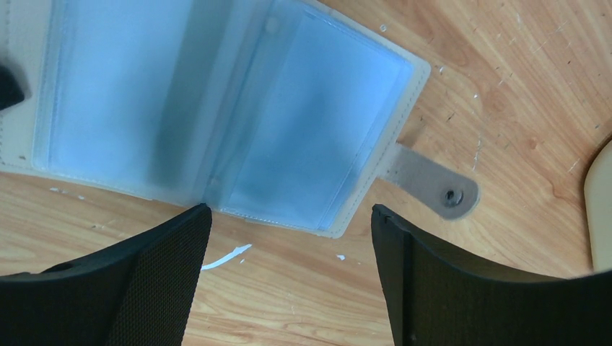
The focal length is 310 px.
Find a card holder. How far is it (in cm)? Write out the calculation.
Pixel: (230, 104)
Endpoints: (39, 59), (397, 135)
Apparent size = sqrt((397 - 39)^2 + (135 - 59)^2) = 366 px
True size: about 15.4 cm
Depth = focal length * true size / apparent size = 310 * 15.4 / 366 = 13.0 cm
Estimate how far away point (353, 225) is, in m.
0.18
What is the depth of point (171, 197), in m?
0.14
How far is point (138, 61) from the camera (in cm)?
11.6
